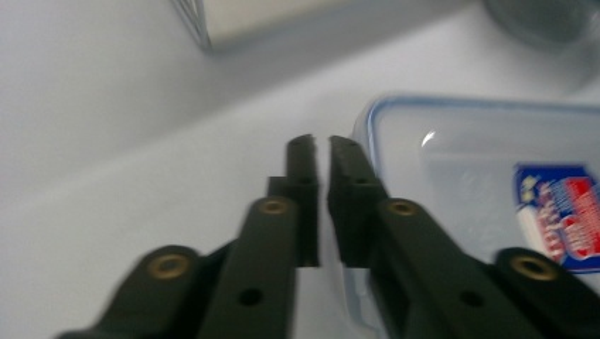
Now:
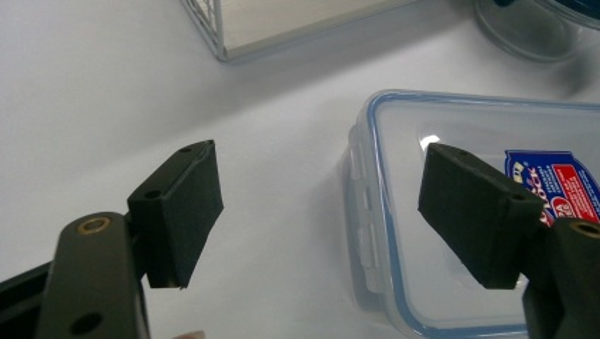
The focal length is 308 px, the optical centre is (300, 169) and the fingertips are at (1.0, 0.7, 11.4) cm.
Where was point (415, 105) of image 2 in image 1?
[418, 110]
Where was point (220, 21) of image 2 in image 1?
[201, 9]
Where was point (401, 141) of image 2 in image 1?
[401, 152]
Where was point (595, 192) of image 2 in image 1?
out of view
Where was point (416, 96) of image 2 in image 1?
[420, 100]
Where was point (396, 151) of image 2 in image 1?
[396, 164]
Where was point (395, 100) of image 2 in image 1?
[397, 105]
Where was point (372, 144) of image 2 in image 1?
[369, 155]
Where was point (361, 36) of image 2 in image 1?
[360, 21]
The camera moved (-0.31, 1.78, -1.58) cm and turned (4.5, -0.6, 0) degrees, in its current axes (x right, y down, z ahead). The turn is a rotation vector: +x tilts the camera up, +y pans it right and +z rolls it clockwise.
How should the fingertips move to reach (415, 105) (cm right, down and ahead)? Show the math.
Match in image 1: (418, 110)
Lens distortion: small
With the camera's turn undone = (418, 110) rotated by (-4.5, 0.6, 0) degrees = (420, 135)
Disparity in y = 135 - 105 = 30 px
Pixels from centre = 135 - 169 = -34 px
Depth = (focal length · move down - pixels from centre · move ahead) / disparity = (308 · 1.78 - (-34) · (-1.58)) / 30 = (548.24 - 53.72) / 30 = 494.52 / 30 = 16.5 cm
Right of the camera = (x - centre x) · depth / focal length = (415 - 300) · 16.5 / 308 = 6.2 cm
Down from the camera = (y - centre y) · depth / focal length = (105 - 169) · 16.5 / 308 = -3.4 cm
Offset = (right, down, depth) - fingertips = (6.2, -3.4, 16.5) - (1.0, 0.7, 11.4) = (5.2, -4.1, 5.1) cm
Between the fingers? no
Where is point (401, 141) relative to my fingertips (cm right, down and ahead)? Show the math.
Match in image 1: (401, 152)
Lens distortion: small
With the camera's turn undone = (401, 152) rotated by (-4.5, 0.6, 0) degrees = (404, 176)
Disparity in y = 176 - 141 = 35 px
Pixels from centre = 176 - 169 = 7 px
Depth = (focal length · move down - pixels from centre · move ahead) / disparity = (308 · 1.78 - 7 · (-1.58)) / 35 = (548.24 - (-11.06)) / 35 = 559.3 / 35 = 16.0 cm
Right of the camera = (x - centre x) · depth / focal length = (401 - 300) · 16.0 / 308 = 5.2 cm
Down from the camera = (y - centre y) · depth / focal length = (141 - 169) · 16.0 / 308 = -1.5 cm
Offset = (right, down, depth) - fingertips = (5.2, -1.5, 16.0) - (1.0, 0.7, 11.4) = (4.2, -2.2, 4.6) cm
Between the fingers? no
